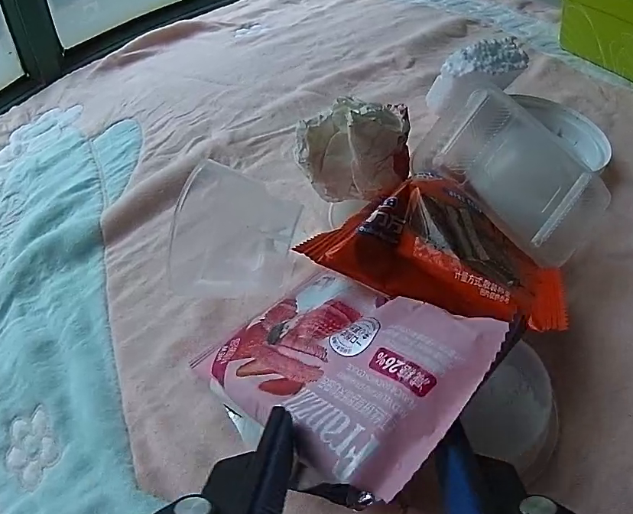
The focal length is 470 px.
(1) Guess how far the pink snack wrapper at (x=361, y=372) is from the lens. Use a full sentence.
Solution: By my estimate, the pink snack wrapper at (x=361, y=372) is 0.123m from the camera.
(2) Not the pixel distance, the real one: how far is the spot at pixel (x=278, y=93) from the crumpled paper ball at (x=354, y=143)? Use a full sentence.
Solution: Taking depth into account, the spot at pixel (x=278, y=93) and the crumpled paper ball at (x=354, y=143) are 0.191m apart.
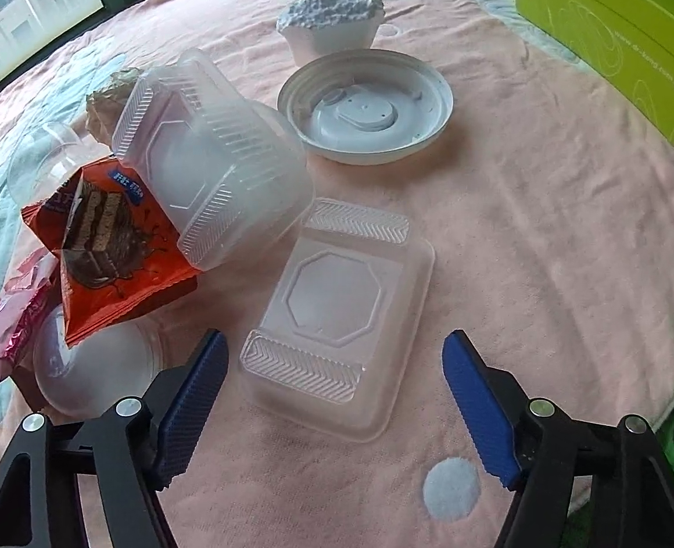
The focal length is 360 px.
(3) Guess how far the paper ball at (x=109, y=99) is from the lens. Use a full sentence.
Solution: By my estimate, the paper ball at (x=109, y=99) is 0.133m from the camera.
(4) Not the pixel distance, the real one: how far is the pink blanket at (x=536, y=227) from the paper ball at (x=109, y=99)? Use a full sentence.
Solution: Taking depth into account, the pink blanket at (x=536, y=227) and the paper ball at (x=109, y=99) are 0.213m apart.
